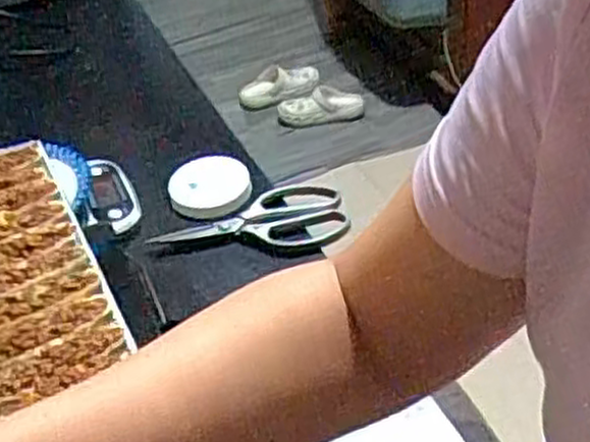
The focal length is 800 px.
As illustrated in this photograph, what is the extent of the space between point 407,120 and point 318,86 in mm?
314

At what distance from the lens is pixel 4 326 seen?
1.915 ft

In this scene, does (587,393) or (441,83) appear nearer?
(587,393)

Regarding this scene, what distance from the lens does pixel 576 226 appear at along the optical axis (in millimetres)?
273

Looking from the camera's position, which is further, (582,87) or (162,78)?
(162,78)

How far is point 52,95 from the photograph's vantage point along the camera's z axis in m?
1.421

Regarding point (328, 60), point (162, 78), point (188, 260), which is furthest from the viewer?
point (328, 60)

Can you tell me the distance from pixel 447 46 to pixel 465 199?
2.073 meters

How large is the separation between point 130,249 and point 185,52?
7.105 feet

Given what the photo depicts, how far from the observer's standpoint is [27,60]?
1.355 meters

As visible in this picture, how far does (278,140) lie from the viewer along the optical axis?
2.438m

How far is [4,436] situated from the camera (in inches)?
12.37

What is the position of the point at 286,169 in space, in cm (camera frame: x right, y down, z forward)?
(-2.4, -14.5, 227.6)

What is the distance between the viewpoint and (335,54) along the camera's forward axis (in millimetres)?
2696

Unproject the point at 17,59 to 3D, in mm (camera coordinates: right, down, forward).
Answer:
(-472, -275, 1348)

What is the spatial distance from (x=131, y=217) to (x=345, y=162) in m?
1.479

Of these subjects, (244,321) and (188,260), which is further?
(188,260)

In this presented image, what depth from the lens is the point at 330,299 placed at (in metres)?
0.387

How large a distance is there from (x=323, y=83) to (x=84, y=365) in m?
2.105

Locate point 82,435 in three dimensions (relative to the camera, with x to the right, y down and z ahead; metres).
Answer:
(-0.087, 0.088, 0.326)

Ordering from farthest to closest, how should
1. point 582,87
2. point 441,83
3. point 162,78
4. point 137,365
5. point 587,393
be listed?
point 441,83
point 162,78
point 137,365
point 587,393
point 582,87

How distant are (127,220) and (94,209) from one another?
0.041m

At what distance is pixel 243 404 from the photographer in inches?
14.41
